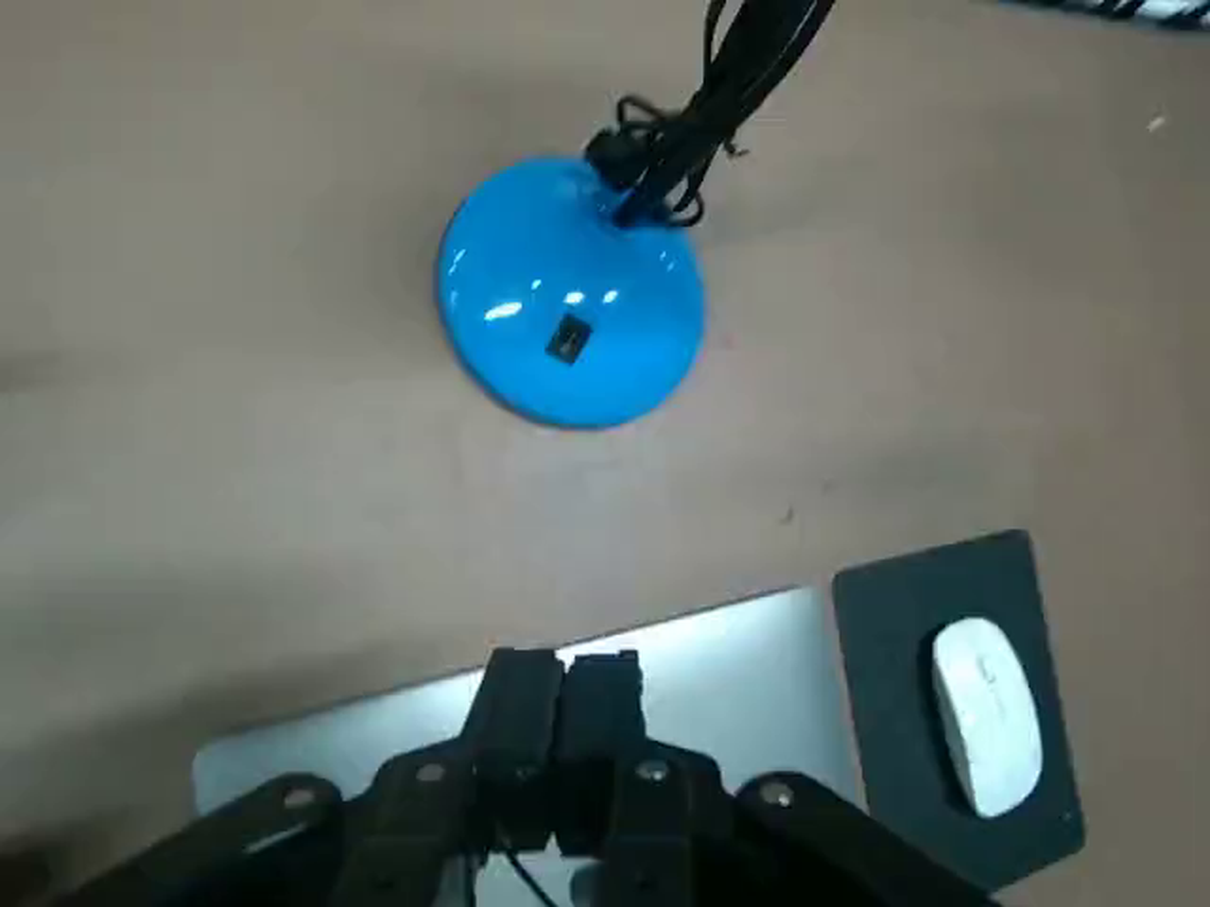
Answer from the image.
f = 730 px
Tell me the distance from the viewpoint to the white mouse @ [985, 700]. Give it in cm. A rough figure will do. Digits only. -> 42
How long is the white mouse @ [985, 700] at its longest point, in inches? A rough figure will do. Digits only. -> 4
